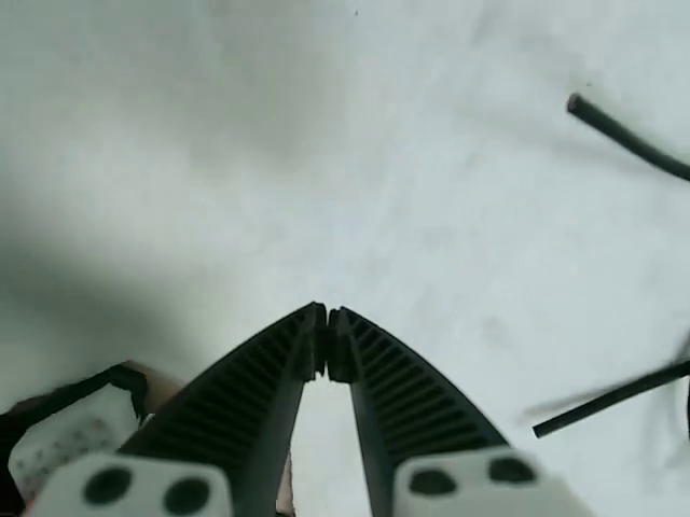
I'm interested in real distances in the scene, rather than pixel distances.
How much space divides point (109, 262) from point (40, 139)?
47 mm

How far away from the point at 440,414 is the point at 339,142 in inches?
3.92

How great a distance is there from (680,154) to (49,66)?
0.677 ft

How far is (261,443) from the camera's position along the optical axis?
0.085 metres

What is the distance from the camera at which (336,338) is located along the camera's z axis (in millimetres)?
119

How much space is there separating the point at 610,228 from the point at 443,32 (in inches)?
3.53

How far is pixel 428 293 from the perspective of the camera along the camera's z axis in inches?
7.26

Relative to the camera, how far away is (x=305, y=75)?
0.506 ft

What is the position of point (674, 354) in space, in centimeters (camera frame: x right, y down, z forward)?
(13.3, 4.1, 19.4)

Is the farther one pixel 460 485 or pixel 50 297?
pixel 50 297

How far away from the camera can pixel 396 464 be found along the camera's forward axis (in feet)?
0.262

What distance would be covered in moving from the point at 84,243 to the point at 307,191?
8.4cm

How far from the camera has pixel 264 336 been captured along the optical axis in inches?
4.47

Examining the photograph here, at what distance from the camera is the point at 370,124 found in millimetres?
160

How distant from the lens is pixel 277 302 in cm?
18.8

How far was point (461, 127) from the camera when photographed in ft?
0.525

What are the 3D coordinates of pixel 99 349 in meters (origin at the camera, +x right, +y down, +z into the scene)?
(-0.096, 0.040, 0.198)

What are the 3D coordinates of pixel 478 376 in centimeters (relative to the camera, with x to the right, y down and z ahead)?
(5.7, 5.1, 20.0)

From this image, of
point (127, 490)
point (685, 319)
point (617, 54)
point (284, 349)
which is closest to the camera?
point (127, 490)

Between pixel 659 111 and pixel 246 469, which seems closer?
pixel 246 469

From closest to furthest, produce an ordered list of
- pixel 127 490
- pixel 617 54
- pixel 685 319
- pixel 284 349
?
pixel 127 490
pixel 284 349
pixel 617 54
pixel 685 319

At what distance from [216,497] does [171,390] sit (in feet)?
0.491

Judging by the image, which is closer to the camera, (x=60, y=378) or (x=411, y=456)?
(x=411, y=456)
